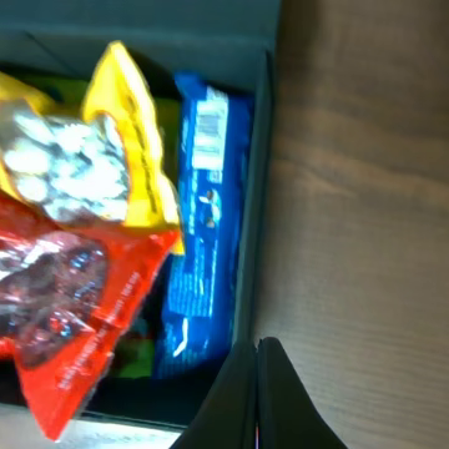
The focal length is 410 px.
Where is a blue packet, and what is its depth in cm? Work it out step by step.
Position in the image: (197, 313)
Opposite edges: (193, 367), (214, 88)
Apparent size = √((214 − 193)² + (367 − 88)²) = 280 px
Actual size ≈ 15.5 cm
Depth = focal length × actual size ÷ apparent size = 410 × 15.5 ÷ 280 = 22.7 cm
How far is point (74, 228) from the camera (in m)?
0.217
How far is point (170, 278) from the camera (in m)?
0.230
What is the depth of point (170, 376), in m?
0.227
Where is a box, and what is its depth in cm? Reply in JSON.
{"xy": [206, 36], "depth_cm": 18.8}
